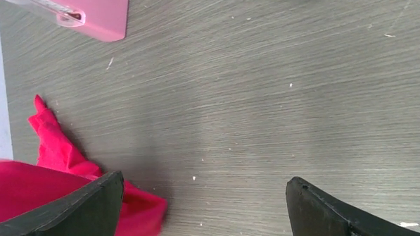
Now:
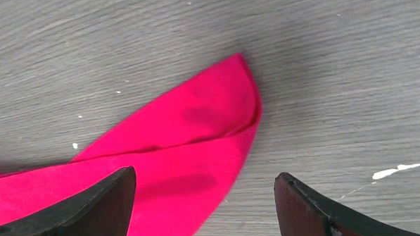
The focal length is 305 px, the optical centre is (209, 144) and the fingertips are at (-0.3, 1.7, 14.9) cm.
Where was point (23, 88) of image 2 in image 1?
[173, 138]
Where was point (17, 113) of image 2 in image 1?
[164, 152]
